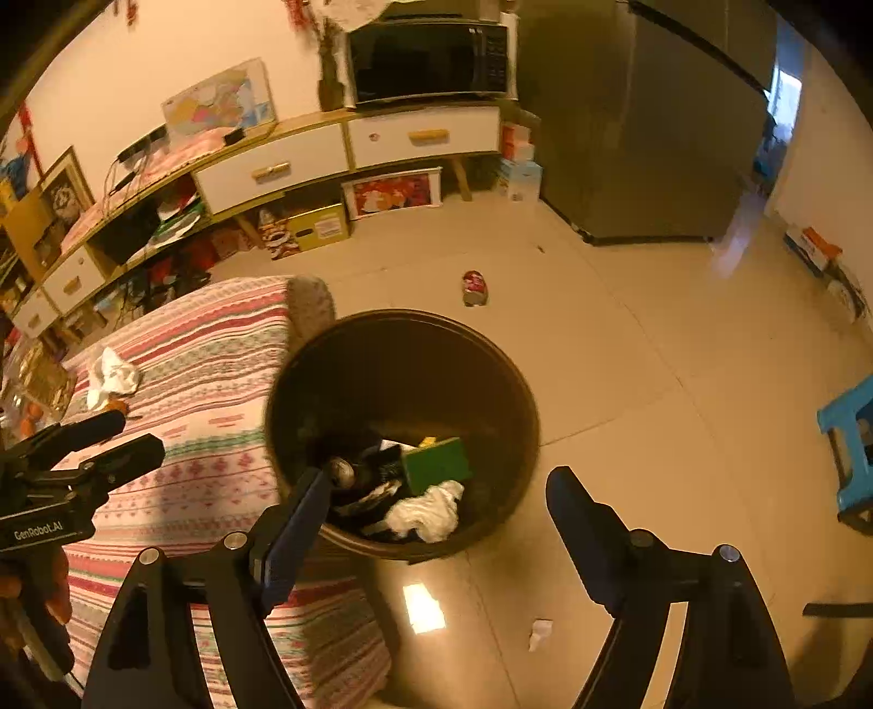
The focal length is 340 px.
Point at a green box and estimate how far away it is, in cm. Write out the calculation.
Pixel: (440, 464)
Edges: (404, 475), (466, 456)
Size in pixels = √((466 − 404)² + (475 − 456)²) = 65 px
Physical size ≈ 9.0 cm
Distance from the camera = focal length × physical size ÷ size in pixels = 340 × 9.0 ÷ 65 = 47.1 cm
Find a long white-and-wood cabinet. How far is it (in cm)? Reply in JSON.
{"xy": [339, 158], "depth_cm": 80.1}
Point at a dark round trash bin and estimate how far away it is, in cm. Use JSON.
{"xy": [508, 393], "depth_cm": 34.6}
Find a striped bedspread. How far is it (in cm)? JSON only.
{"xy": [208, 371], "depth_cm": 30.8}
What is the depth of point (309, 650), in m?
0.178
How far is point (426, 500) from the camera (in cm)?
39.2
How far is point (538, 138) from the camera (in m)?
0.892
